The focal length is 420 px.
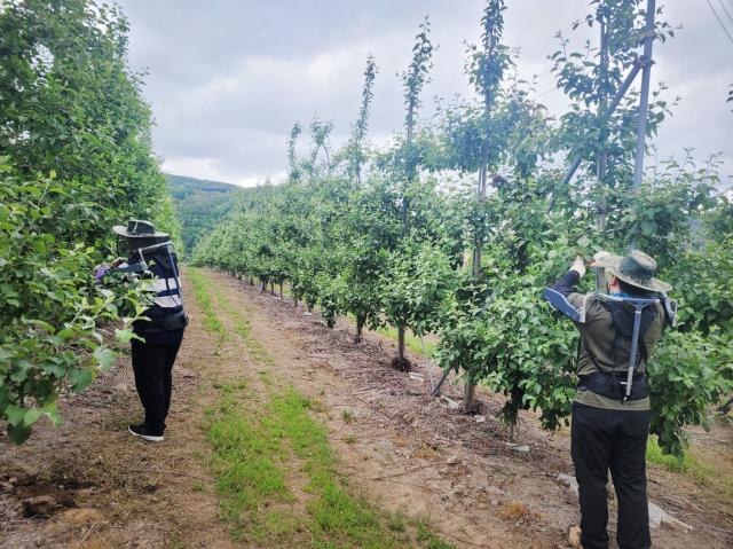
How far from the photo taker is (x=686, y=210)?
4.34 meters

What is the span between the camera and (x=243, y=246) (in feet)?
114

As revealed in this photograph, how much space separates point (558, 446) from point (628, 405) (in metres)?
4.07

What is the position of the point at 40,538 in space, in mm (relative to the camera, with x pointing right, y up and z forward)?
(-2558, -2068, 3279)

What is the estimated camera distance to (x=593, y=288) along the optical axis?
4559mm

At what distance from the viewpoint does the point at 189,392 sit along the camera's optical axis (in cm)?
709

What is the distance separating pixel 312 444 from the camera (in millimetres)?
5637

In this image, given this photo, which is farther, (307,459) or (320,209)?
(320,209)

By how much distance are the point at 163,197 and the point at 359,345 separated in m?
10.1

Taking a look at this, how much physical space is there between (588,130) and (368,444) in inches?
202

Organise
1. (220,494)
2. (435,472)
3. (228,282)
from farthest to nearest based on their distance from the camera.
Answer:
(228,282) > (435,472) > (220,494)

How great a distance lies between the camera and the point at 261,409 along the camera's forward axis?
6.68 m

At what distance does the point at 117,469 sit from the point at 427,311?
16.9ft

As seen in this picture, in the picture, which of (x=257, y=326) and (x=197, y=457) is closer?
(x=197, y=457)

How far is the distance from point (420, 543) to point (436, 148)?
22.3 feet

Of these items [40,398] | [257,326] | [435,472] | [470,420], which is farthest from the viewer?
[257,326]

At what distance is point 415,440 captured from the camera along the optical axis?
19.9ft

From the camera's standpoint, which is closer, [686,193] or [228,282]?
[686,193]

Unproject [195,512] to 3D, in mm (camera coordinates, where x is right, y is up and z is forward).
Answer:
(-1596, -2220, 3893)

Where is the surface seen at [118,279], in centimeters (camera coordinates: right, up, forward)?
(-262, -5, 441)

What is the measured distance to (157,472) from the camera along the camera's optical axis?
14.6 ft

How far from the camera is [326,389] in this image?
26.7 feet

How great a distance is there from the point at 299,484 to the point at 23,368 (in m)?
3.35
